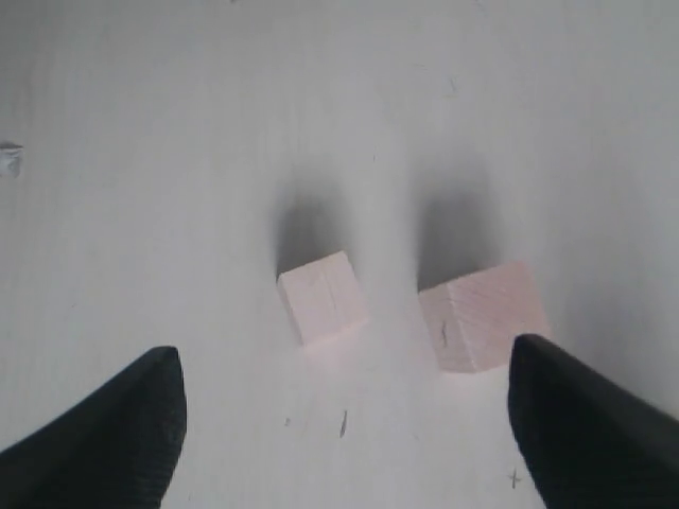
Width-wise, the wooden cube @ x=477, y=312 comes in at 6.5 centimeters.
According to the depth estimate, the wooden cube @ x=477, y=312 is 27.9 centimeters from the camera.
